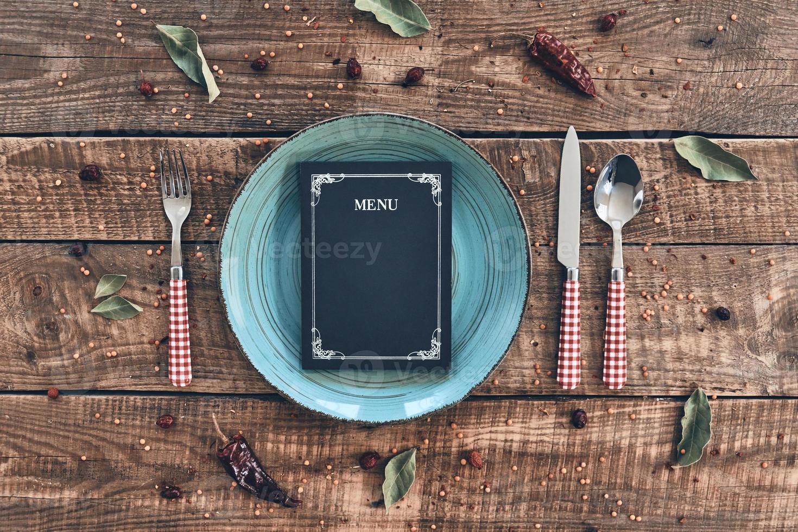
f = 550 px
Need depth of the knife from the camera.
approximately 18.8 in
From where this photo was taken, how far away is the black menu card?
approximately 18.7 in
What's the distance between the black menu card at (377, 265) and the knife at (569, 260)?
approximately 6.6 in
